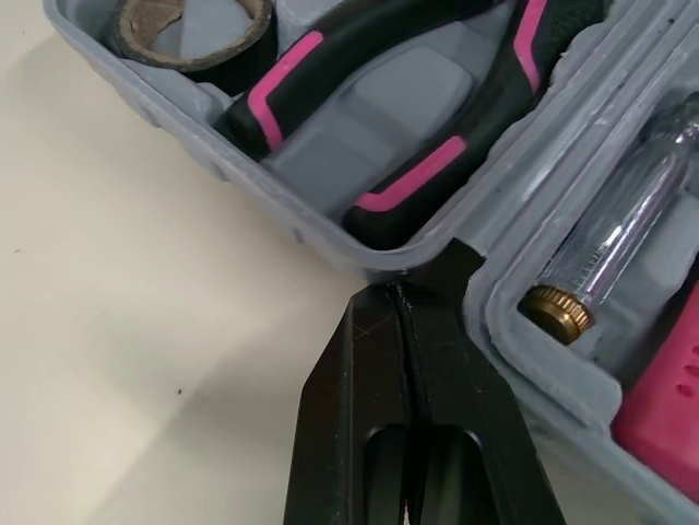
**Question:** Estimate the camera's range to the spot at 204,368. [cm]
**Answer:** 9.8

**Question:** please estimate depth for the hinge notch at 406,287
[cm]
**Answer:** 8.5

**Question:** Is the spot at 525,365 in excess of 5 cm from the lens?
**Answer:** yes

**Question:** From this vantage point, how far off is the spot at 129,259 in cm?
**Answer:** 10.5

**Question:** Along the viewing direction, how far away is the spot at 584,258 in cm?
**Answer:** 9.1

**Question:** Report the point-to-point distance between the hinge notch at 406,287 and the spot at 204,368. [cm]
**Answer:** 5.0

